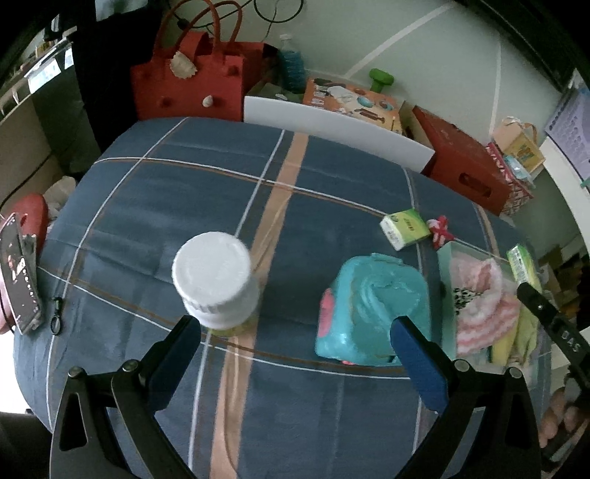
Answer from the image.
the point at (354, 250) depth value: 26.3 centimeters.
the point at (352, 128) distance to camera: 37.8 centimeters.
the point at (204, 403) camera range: 16.2 centimeters.
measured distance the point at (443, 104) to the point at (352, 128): 46.0 centimeters.
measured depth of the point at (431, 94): 47.9 centimeters.
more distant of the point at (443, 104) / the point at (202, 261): The point at (443, 104).
